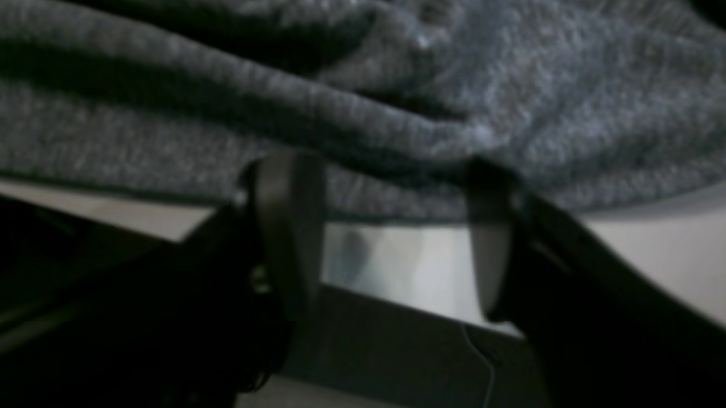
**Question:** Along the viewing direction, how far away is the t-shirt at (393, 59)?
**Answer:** 4.8 in

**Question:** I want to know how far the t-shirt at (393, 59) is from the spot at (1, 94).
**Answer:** 4.4 in

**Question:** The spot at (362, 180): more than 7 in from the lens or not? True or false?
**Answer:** false

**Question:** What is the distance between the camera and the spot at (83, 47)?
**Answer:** 4.4 in

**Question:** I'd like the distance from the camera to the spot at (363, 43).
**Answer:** 4.9 in

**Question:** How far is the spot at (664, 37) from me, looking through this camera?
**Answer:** 5.0 in

